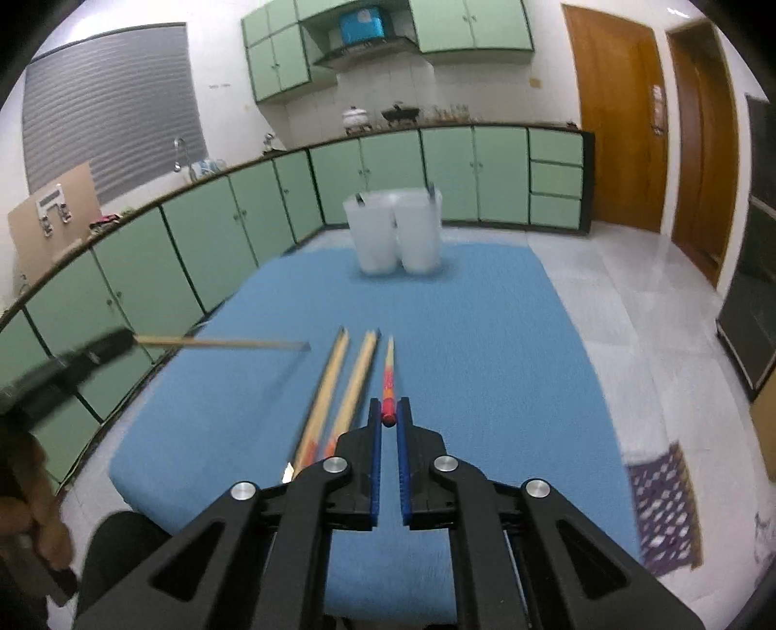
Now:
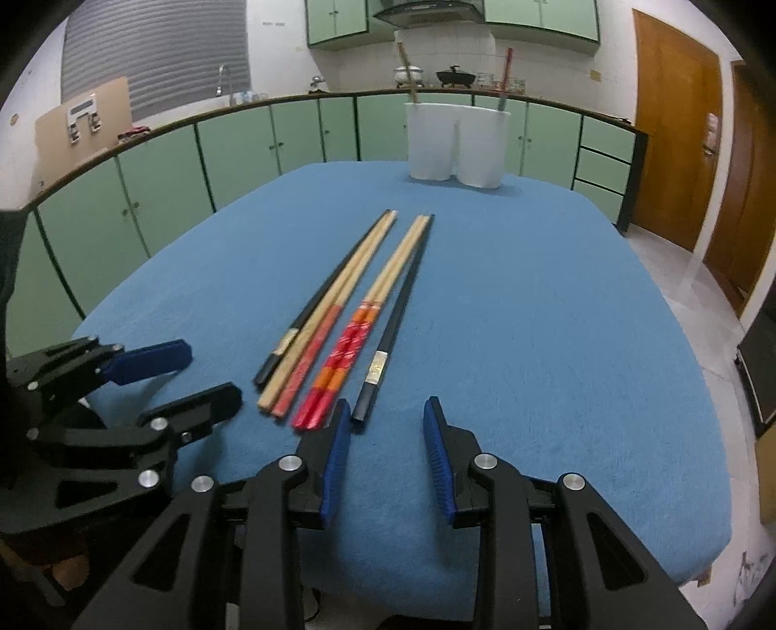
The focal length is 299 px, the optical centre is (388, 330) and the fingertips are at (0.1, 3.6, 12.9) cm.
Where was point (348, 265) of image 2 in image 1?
[317, 401]
